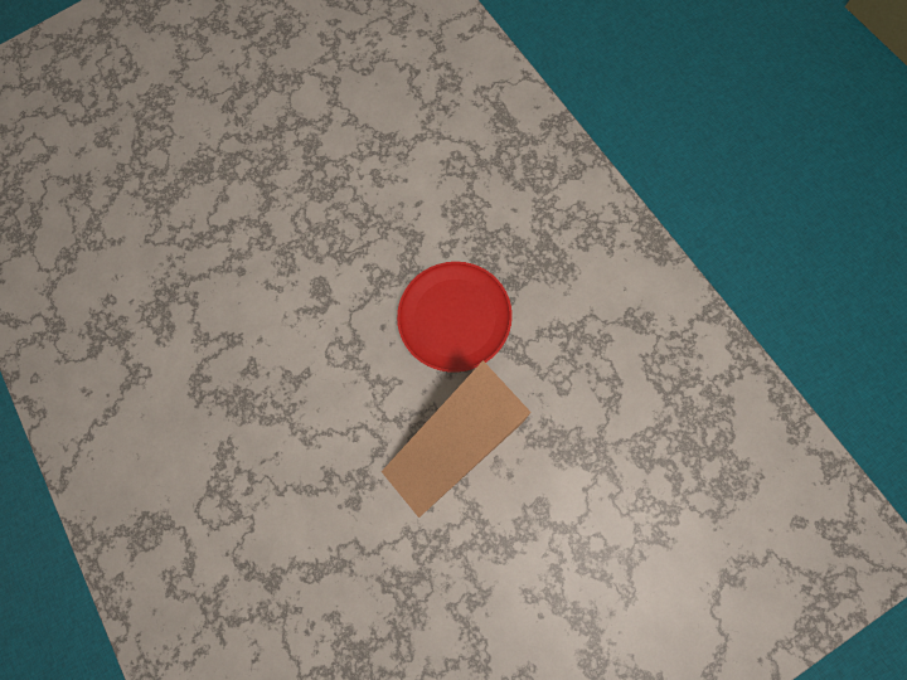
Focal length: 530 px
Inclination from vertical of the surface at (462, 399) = 54°
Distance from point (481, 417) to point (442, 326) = 0.157 metres
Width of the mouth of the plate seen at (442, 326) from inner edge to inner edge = 0.135 metres
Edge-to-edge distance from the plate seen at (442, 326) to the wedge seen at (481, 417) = 0.015 metres
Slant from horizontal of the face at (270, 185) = 0°
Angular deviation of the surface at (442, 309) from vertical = 90°
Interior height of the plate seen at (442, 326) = 0.010 metres
